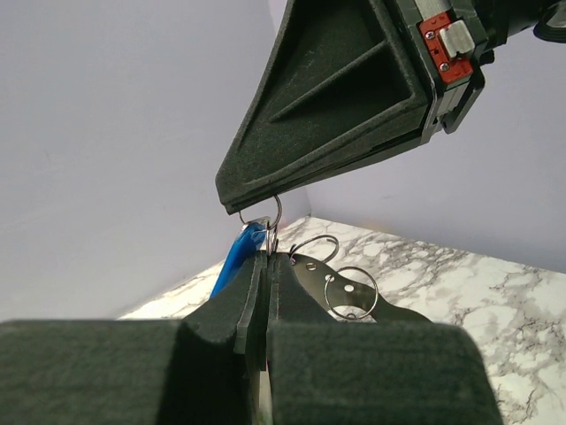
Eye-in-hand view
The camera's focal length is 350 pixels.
- I'm checking: the spot at x=39, y=65 further than 100 cm from the camera? (yes/no)
= no
- how far away is the spot at x=512, y=162 from the camera in this shot
Answer in centimeters. Number only.
= 55.3
- How far away from the viewer does the spot at x=515, y=27 sit? Answer in centimeters. Number only.
= 11.9
- need distance the spot at x=39, y=65 to the spot at x=184, y=42
Answer in centimeters. Number only.
= 25.7
- Between the spot at x=471, y=138 and the spot at x=512, y=162, what's the distance? Answer in centimeters. Number only.
= 7.4
- does the camera sit more than 90 cm from the spot at x=471, y=138
(yes/no)
= no
- Say the depth of the spot at x=184, y=42. Answer in centimeters. Number only.
= 68.0
- i need the depth for the spot at x=532, y=166
Answer in centimeters. Number only.
= 53.5
